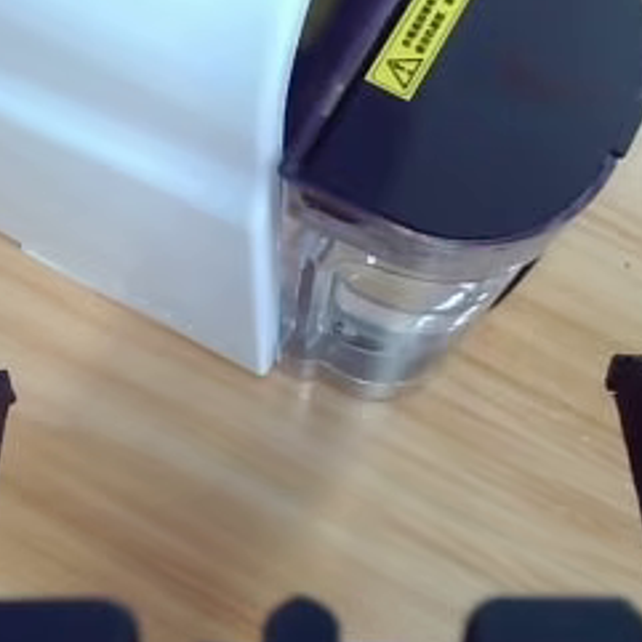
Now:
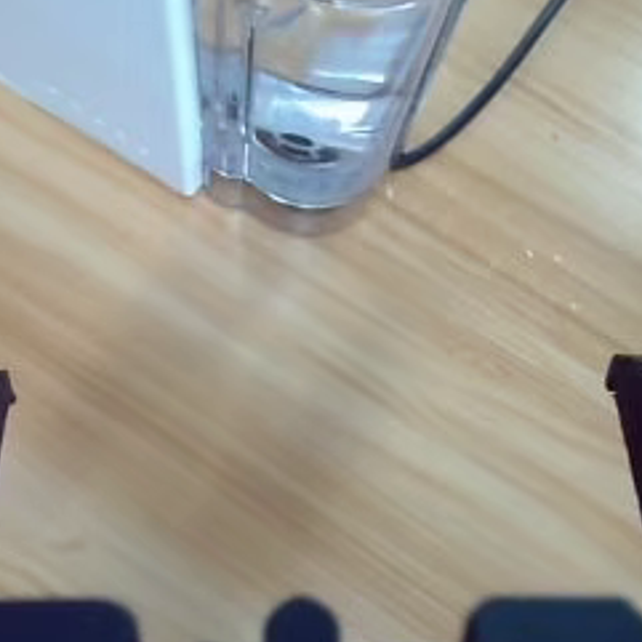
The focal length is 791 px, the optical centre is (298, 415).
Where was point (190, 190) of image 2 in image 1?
[263, 371]
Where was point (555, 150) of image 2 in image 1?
[628, 279]
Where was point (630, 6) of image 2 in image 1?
out of view
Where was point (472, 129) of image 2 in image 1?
[544, 266]
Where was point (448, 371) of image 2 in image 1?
[543, 530]
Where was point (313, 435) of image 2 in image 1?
[413, 613]
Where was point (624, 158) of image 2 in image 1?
out of view
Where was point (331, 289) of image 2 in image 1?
[415, 454]
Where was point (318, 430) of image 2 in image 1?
[418, 607]
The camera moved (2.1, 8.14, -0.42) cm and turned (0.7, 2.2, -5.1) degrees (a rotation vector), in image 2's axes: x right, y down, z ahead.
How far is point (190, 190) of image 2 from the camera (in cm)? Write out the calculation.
Same point in image 1: (263, 371)
Lens distortion: small
Without the rotation = (263, 371) rotated by (-0.7, -2.2, 5.1) degrees = (236, 376)
Parallax in y = 376 - 190 = 186 px
Pixels from centre = 376 - 415 = -39 px
Depth = (focal length * move down - pixels from centre * move ahead) / parallax = (791 * 8.14 - (-39) * (-0.42)) / 186 = (6438.74 - 16.38) / 186 = 6422.36 / 186 = 34.5 cm
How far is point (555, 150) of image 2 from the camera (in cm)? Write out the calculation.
Same point in image 1: (628, 279)
Lens distortion: small
Without the rotation = (628, 279) rotated by (-0.7, -2.2, 5.1) degrees = (602, 319)
Parallax in y = 319 - 150 = 169 px
Pixels from centre = 319 - 415 = -96 px
Depth = (focal length * move down - pixels from centre * move ahead) / parallax = (791 * 8.14 - (-96) * (-0.42)) / 169 = (6438.74 - 40.32) / 169 = 6398.42 / 169 = 37.9 cm
